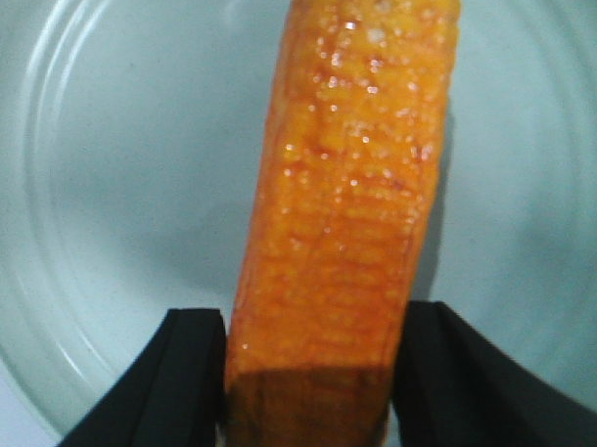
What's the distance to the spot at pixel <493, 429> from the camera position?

8cm.

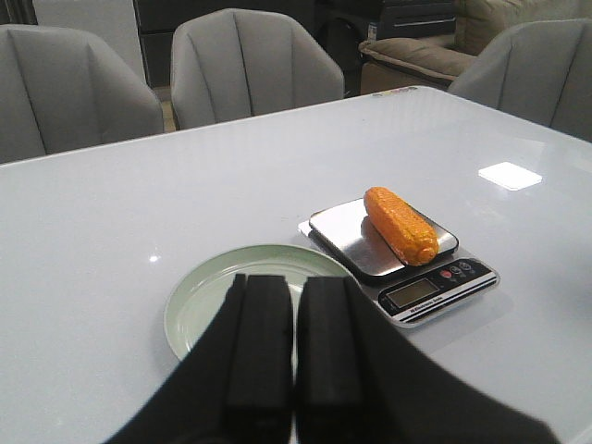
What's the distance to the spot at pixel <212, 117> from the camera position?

120cm.

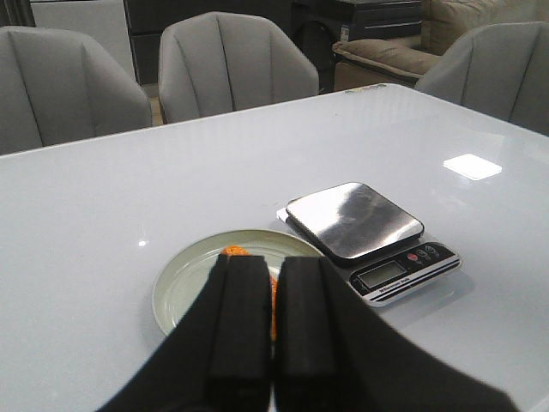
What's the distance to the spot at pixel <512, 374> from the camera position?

39cm.

